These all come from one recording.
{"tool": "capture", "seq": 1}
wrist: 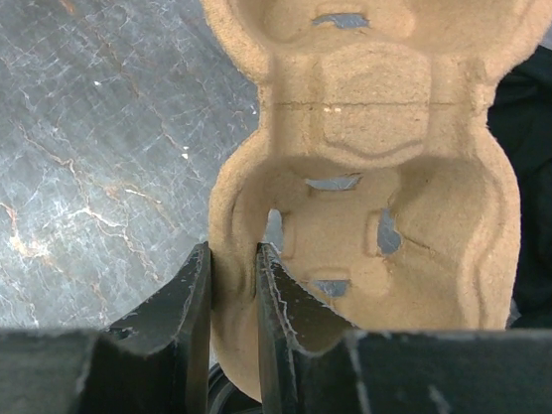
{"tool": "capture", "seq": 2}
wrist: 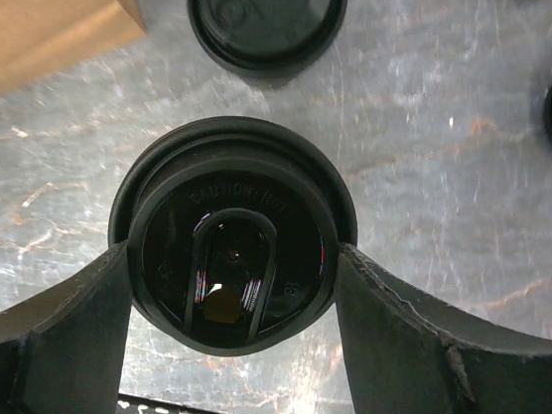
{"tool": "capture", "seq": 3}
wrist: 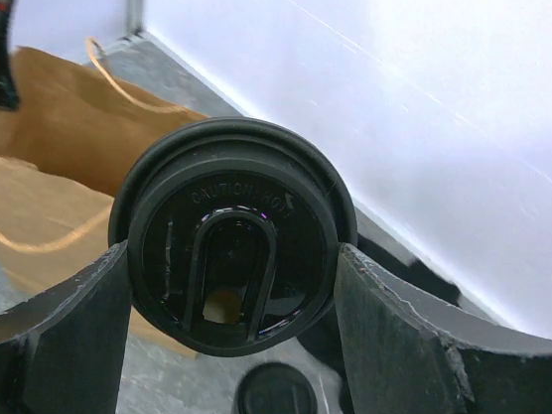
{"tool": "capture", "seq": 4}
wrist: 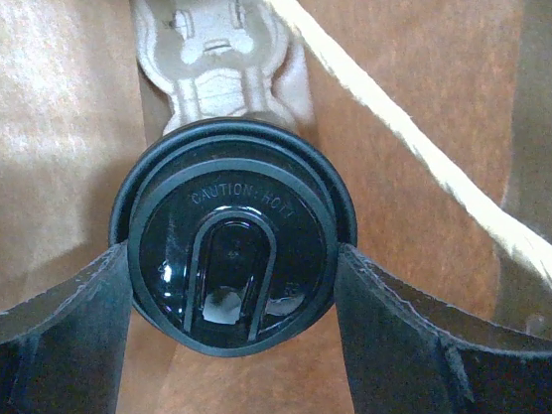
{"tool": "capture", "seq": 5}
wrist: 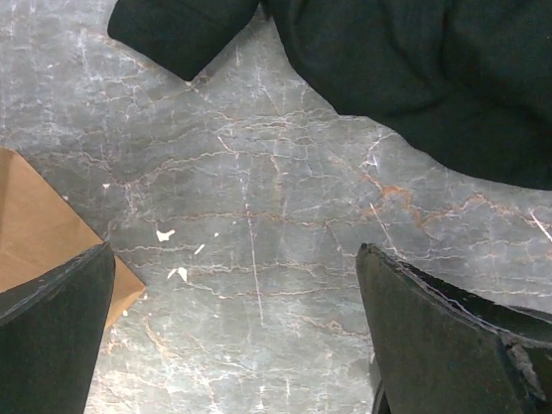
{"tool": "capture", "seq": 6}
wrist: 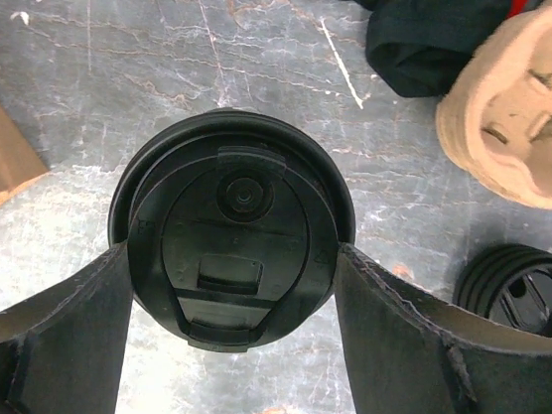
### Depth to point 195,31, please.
Close to 11.4 in.

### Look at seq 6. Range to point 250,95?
Roughly 12.0 in from the viewpoint.

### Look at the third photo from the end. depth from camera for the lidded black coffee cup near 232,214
The camera is 4.7 in from the lidded black coffee cup near 232,214.

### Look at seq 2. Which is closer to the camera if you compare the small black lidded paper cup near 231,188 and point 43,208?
Going with the small black lidded paper cup near 231,188.

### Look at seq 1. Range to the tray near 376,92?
It's about 5.0 in away.

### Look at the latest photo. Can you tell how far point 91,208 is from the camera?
12.2 in or so.

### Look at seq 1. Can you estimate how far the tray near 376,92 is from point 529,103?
Approximately 14.0 in.

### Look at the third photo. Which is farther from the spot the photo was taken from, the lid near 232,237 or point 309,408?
My answer is point 309,408.

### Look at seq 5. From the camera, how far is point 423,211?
The camera is 10.0 in from point 423,211.

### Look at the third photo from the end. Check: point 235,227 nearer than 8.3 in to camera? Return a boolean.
true

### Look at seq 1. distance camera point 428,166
About 6.2 in from the camera.

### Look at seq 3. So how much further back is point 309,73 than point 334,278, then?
23.8 in behind.

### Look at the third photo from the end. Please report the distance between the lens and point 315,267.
It's 5.0 in away.

